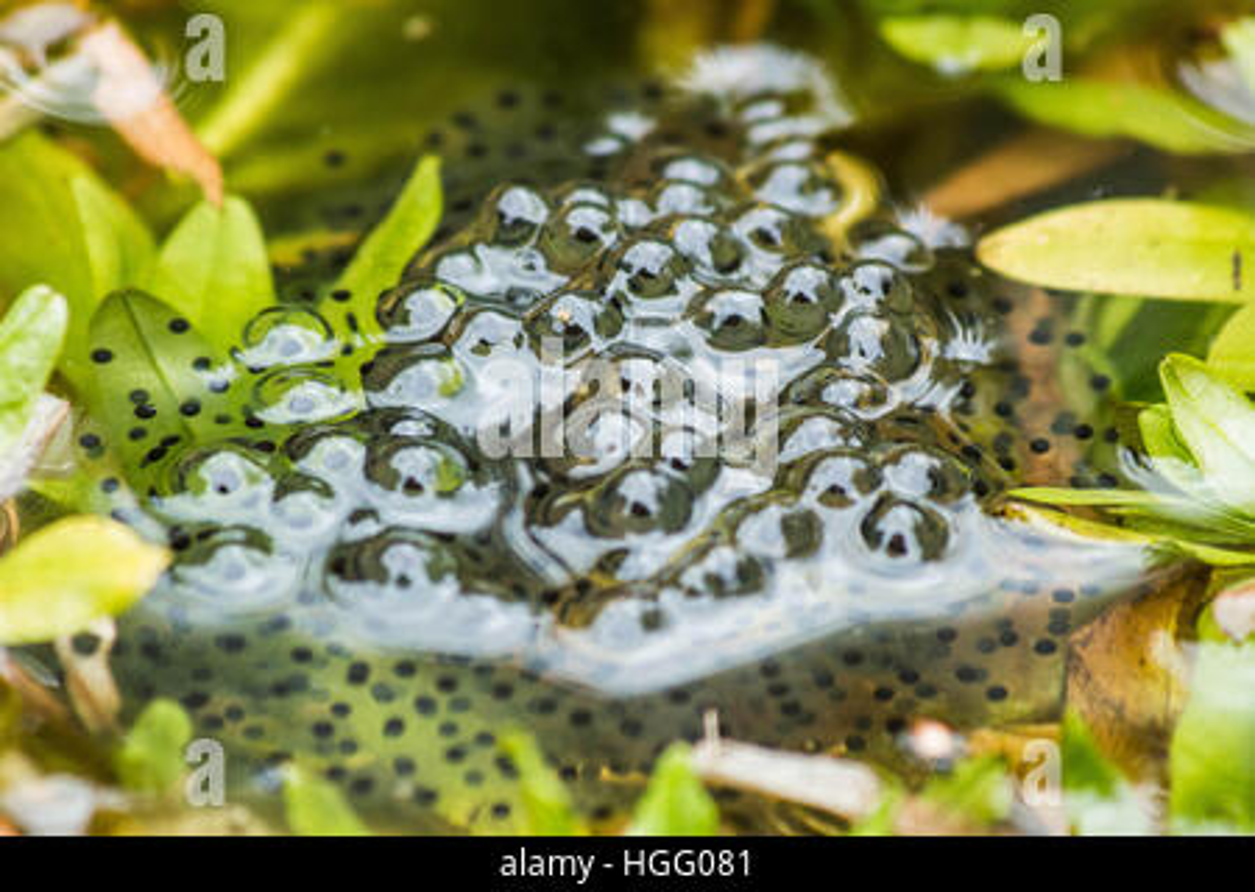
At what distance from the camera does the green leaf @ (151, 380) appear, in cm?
approx. 16.8 cm
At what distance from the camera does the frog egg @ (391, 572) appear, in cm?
approx. 15.7 cm
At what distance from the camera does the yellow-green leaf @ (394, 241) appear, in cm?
approx. 17.8 cm
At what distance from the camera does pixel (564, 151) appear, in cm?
approx. 19.4 cm
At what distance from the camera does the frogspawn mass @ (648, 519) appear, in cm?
approx. 15.9 cm
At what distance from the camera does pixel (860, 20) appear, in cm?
approx. 20.1 cm
